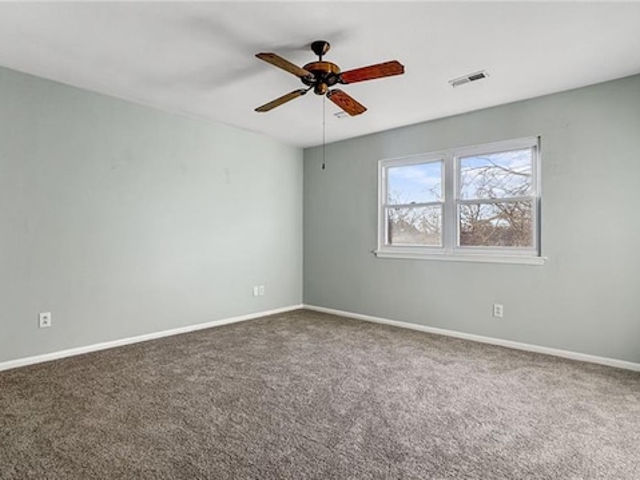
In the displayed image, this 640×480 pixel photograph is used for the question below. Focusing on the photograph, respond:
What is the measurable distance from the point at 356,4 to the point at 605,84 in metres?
2.48

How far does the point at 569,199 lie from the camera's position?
3547mm

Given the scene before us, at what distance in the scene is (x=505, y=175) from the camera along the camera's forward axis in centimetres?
401

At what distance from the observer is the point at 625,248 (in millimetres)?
3282

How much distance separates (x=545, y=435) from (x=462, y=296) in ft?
6.87

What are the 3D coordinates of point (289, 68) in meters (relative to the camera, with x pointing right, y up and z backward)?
(-0.19, 1.05, -2.36)

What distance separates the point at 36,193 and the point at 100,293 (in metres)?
1.04

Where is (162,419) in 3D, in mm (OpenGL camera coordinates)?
(-930, -1053, -2218)

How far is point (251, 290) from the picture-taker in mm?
5004

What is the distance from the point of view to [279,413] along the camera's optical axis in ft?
7.66

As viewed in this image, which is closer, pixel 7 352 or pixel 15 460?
pixel 15 460

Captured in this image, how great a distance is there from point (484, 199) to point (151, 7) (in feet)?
11.3

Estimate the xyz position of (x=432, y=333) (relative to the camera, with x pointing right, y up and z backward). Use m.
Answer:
(1.25, -1.04, -4.35)

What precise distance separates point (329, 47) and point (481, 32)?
992 mm

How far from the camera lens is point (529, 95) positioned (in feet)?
12.0

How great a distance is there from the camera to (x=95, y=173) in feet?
11.5

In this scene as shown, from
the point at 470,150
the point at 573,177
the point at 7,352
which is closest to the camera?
the point at 7,352

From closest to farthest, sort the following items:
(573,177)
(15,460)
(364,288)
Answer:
(15,460)
(573,177)
(364,288)

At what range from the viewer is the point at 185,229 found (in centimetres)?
424

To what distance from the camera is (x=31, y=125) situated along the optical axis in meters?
3.10

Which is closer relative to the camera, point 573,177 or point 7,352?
point 7,352

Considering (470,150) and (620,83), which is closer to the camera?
(620,83)

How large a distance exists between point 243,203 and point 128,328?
1.99m
